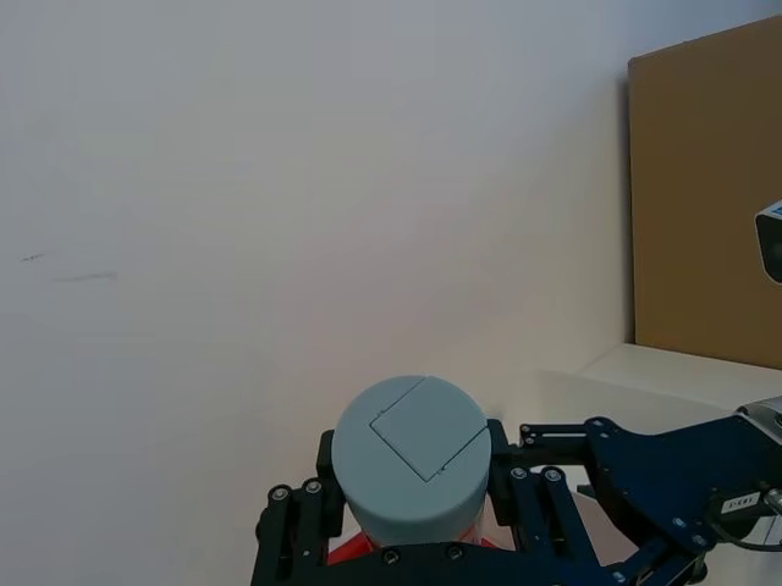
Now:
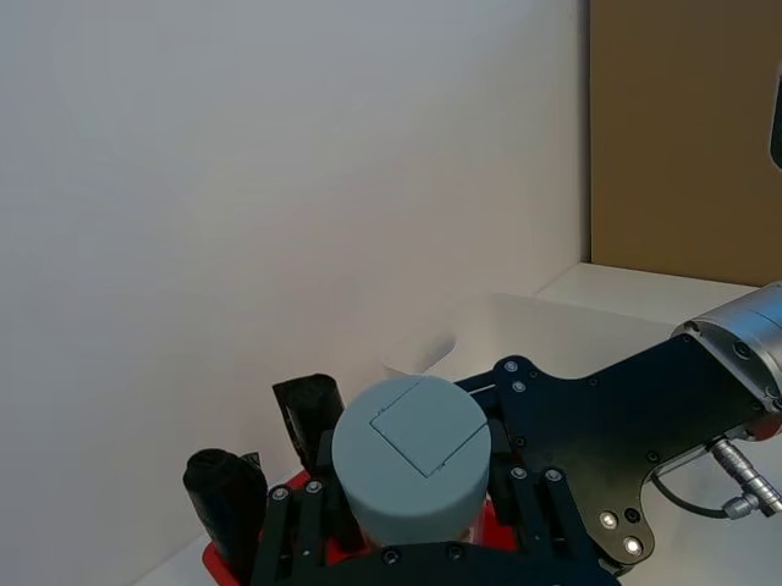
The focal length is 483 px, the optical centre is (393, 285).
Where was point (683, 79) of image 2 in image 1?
[723, 173]
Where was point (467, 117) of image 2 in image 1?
[517, 203]
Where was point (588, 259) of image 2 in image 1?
[632, 340]
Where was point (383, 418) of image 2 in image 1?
moved
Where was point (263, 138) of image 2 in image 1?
[338, 219]
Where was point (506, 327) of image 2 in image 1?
[553, 403]
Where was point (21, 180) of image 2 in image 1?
[144, 249]
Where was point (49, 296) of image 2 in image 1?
[152, 349]
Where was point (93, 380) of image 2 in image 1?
[177, 428]
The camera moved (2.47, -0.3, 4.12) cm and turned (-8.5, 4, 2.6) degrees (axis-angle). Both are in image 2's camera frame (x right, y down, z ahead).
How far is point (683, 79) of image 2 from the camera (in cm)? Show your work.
Same point in image 1: (723, 173)
Lens distortion: small
Without the rotation = (723, 173) rotated by (8.5, -4, -2.6) degrees = (683, 87)
Parallax in y = 87 − 79 = 8 px, too small to triangulate
Depth by eye ≈ 72.6 cm
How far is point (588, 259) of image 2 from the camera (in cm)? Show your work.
Same point in image 1: (632, 340)
Lens distortion: small
Without the rotation = (632, 340) rotated by (8.5, -4, -2.6) degrees = (591, 258)
Parallax in x = 591 − 588 = 3 px, too small to triangulate
Depth by eye ≈ 95.6 cm
